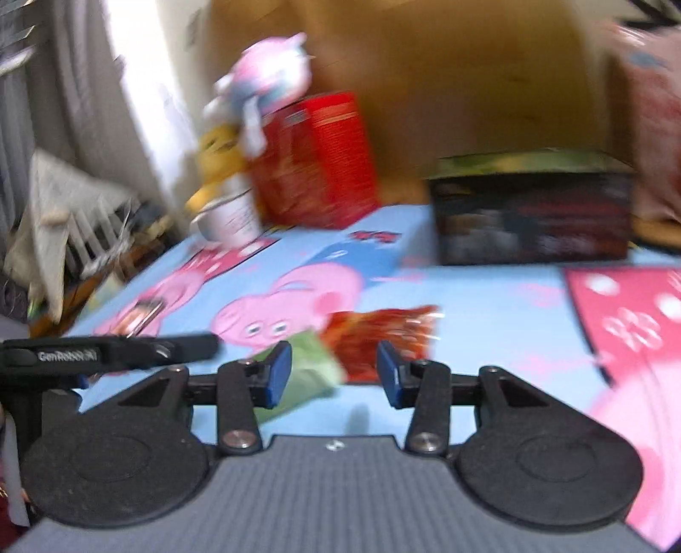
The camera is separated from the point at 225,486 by 1.7 inches.
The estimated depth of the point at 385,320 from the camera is 9.4 inches.
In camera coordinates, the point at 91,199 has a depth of 26.3 inches.
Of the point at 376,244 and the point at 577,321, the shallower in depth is the point at 577,321.
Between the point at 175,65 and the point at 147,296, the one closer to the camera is the point at 147,296.
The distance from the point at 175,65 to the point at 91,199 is 17.1 inches.
